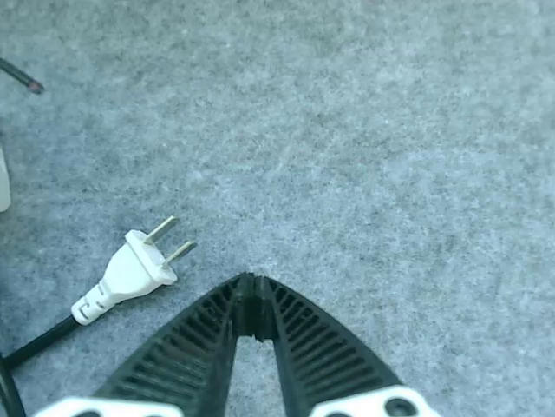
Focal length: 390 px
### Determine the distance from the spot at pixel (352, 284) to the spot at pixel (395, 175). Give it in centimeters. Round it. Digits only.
5

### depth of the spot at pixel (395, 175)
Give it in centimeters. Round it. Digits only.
16

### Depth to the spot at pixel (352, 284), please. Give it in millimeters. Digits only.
155

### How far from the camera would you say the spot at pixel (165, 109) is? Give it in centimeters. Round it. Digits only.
17

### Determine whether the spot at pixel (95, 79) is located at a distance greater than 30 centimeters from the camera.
no

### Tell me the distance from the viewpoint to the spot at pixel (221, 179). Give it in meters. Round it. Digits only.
0.16

